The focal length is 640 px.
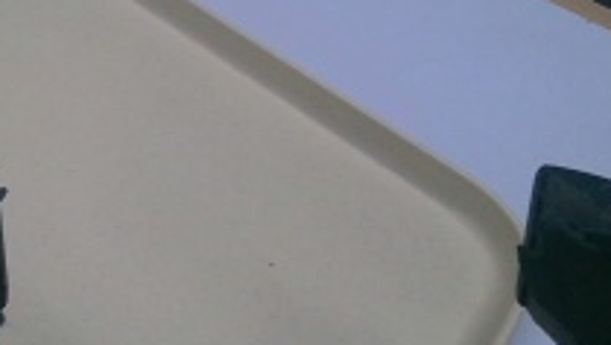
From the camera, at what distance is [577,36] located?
1.258 ft

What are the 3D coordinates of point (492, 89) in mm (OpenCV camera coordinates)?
(85, -39, 309)

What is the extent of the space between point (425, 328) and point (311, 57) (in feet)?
0.45

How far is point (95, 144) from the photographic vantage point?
0.20 metres

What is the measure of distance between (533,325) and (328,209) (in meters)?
0.07

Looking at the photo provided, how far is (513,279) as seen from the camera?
0.21 metres

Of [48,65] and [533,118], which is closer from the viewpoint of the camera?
[48,65]

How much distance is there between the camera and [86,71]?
223mm

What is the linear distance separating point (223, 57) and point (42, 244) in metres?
0.12

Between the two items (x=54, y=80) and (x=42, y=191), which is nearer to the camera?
(x=42, y=191)

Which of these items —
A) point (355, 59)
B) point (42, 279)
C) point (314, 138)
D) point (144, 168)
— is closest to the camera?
point (42, 279)

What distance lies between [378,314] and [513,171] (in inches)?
4.22

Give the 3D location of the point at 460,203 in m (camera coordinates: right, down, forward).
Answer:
(0.052, 0.010, 0.229)

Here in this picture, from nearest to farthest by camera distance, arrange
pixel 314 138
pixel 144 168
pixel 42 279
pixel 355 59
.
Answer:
pixel 42 279 → pixel 144 168 → pixel 314 138 → pixel 355 59

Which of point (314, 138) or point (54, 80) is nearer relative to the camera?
point (54, 80)

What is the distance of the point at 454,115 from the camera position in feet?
0.93

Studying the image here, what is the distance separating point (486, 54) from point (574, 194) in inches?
10.18

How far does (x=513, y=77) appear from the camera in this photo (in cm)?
32.4

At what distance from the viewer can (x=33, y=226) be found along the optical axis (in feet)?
0.55

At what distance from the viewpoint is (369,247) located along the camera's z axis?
0.675 feet

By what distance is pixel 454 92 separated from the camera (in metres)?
0.30

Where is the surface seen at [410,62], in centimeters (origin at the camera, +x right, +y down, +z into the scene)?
(4.8, -5.1, 30.4)

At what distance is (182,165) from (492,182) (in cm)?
12.2
